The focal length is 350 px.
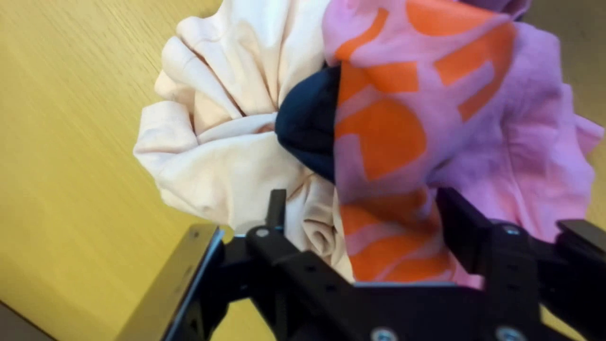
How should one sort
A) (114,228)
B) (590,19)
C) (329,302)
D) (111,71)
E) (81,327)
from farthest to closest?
1. (81,327)
2. (114,228)
3. (111,71)
4. (590,19)
5. (329,302)

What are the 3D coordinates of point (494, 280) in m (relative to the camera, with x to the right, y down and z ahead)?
(0.048, 0.028, 0.088)

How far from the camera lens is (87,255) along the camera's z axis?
1.325 feet

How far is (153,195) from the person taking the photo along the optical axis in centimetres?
35.1

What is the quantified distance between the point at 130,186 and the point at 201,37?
196mm

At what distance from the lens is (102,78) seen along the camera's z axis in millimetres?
315

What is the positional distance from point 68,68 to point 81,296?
0.281 m

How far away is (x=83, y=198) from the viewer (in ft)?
1.224

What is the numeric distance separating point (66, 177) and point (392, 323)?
0.399m

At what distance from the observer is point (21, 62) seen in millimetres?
327

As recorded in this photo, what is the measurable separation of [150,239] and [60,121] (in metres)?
0.147

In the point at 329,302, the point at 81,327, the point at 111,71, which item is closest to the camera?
the point at 329,302

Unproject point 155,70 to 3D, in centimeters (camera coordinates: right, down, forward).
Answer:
(-12.8, -8.8, 30.0)

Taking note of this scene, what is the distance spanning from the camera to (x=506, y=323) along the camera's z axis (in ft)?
0.242

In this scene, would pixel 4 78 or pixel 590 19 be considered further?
pixel 4 78

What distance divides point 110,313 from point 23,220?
5.87 inches

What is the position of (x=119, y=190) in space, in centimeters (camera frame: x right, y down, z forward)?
(-19.1, 1.9, 35.8)

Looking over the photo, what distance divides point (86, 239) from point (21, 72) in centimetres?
18.4

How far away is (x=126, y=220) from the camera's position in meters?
0.371

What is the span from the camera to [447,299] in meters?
0.089

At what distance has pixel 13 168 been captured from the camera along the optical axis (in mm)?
379

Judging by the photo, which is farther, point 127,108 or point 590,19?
point 127,108
